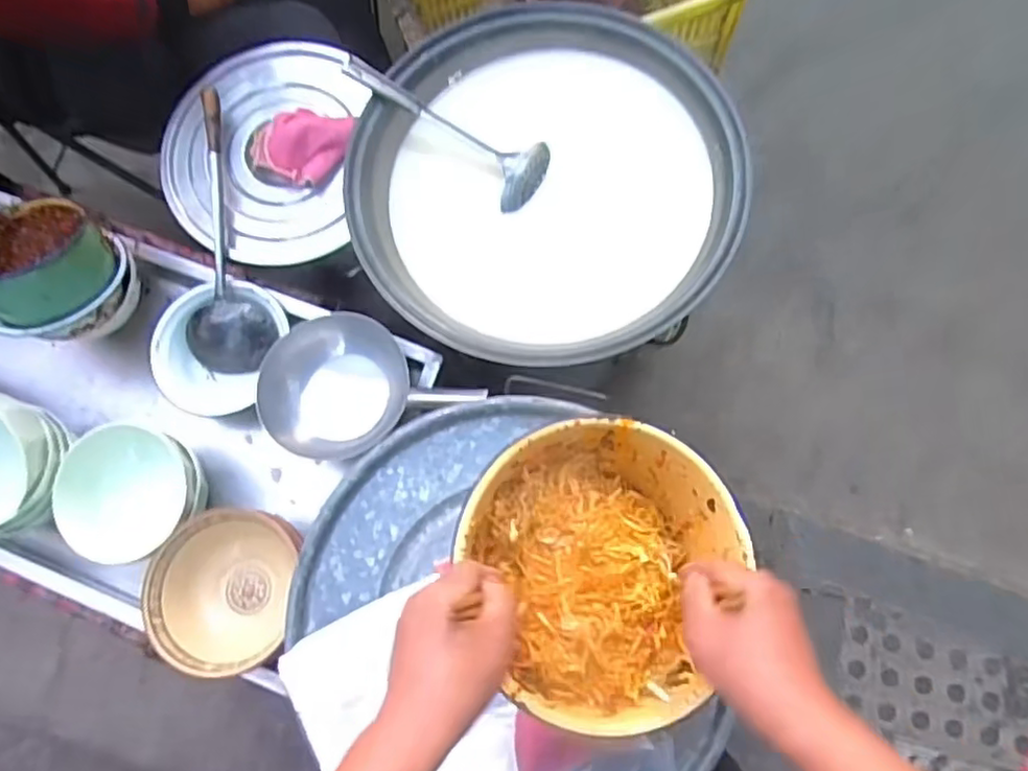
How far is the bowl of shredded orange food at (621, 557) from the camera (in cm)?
57.9
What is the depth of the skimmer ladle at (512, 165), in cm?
94.0
